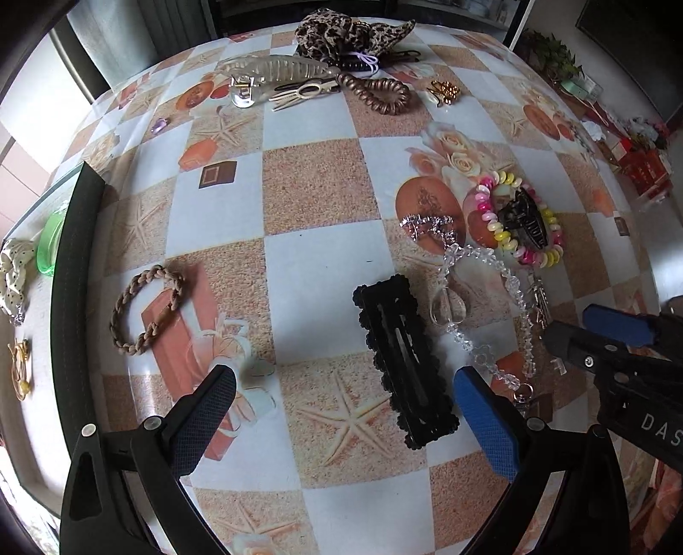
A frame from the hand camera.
[request] Please determine how far apart the gold brooch at (x=444, y=92) and the purple gem at (x=159, y=124) are.
[reply] 10.2 inches
[request] Can you tell if the black scalloped hair clip at (x=404, y=363) is closer to the camera than the gold brooch at (x=444, y=92)? (Y/N)
[reply] Y
[request] For the log: distance between the black scalloped hair clip at (x=404, y=363) and the spot at (x=208, y=122)?
[reply] 8.7 inches
[request] What's the depth of the purple gem at (x=159, y=124) in this frame?
[reply] 6.4 inches
[request] Give the 3D distance separating the spot at (x=202, y=183) and the spot at (x=469, y=190).
[reply] 6.8 inches
[request] Quick check: how far is the spot at (x=536, y=151) from the spot at (x=512, y=425)?
[reply] 8.8 inches
[request] How far off is the spot at (x=536, y=151) from whoever took this picture?
[reply] 6.3 inches
